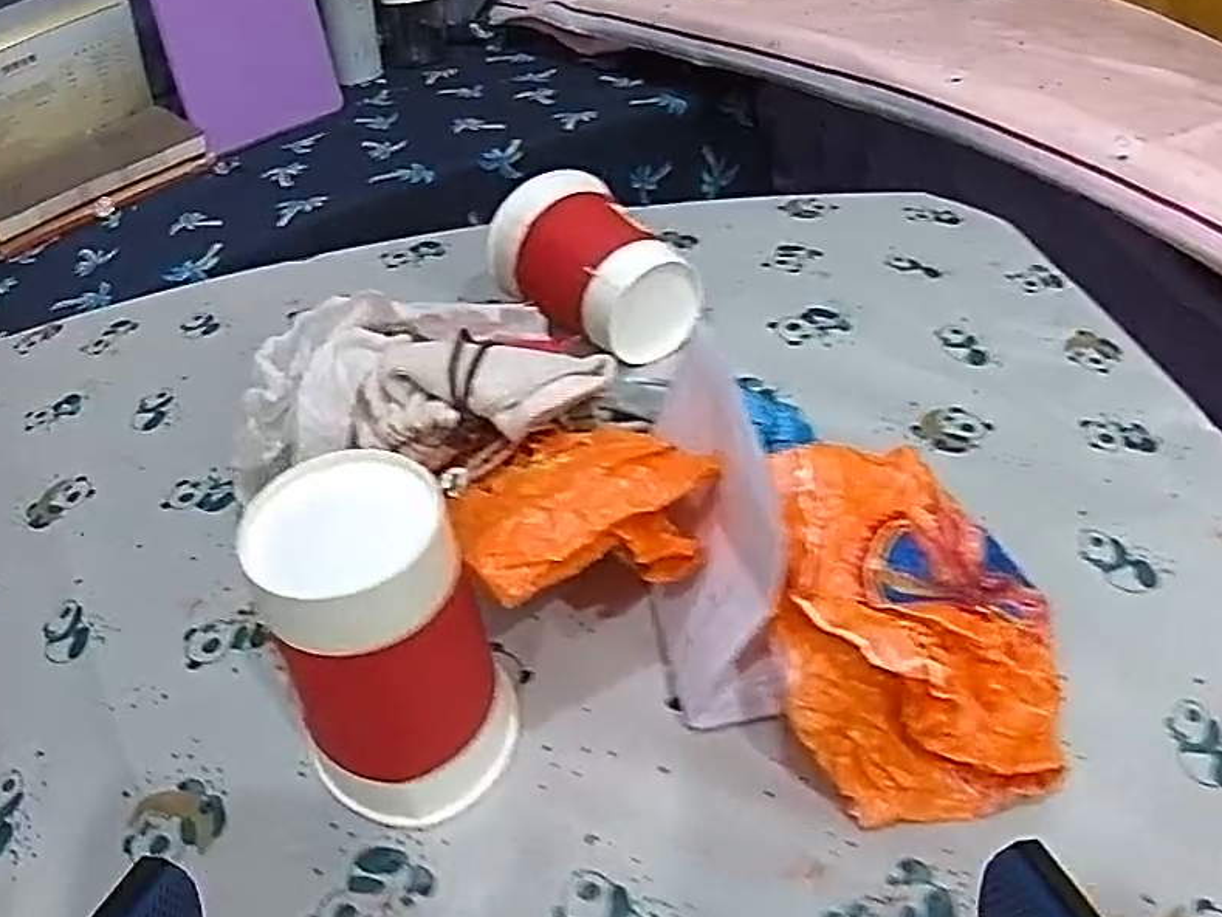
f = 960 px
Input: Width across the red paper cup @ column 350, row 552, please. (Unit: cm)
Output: 4.9 centimetres
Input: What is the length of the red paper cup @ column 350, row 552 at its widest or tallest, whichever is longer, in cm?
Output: 10.3 centimetres
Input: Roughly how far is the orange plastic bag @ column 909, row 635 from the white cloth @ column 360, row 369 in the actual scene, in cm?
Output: 19.3 centimetres
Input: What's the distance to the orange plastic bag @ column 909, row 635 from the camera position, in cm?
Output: 23.9 centimetres
